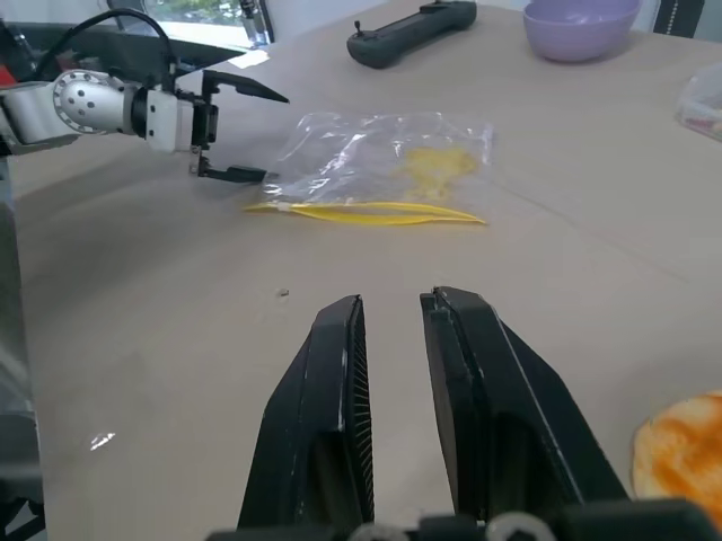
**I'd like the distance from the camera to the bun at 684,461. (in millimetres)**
183 mm or so.

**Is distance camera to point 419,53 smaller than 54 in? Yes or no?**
Yes

